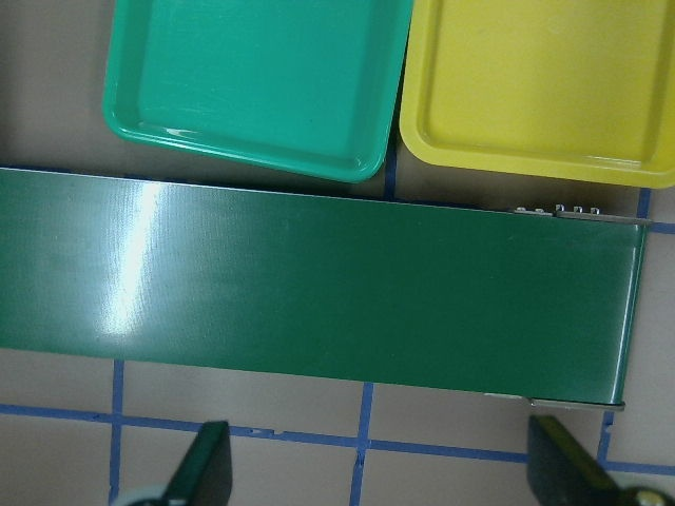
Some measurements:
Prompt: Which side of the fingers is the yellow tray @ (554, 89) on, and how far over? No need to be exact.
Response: 7 in to the right.

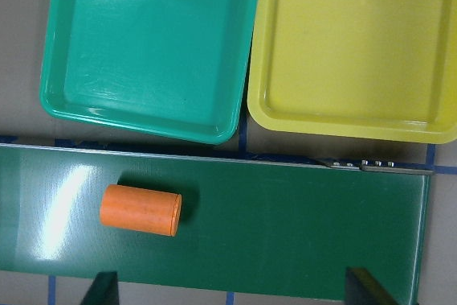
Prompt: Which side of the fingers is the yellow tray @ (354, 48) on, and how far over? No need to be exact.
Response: 7 in to the right.

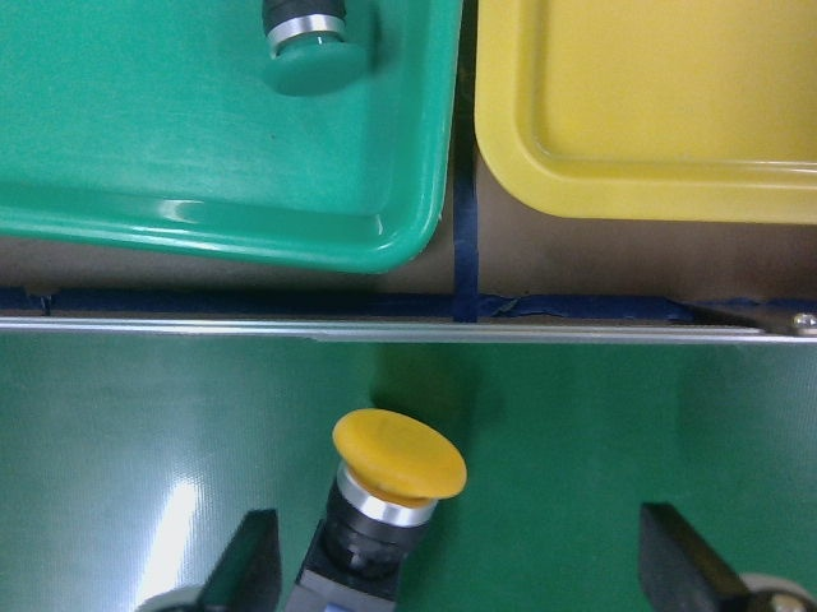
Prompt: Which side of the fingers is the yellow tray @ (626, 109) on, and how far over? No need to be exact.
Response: 3 in to the right.

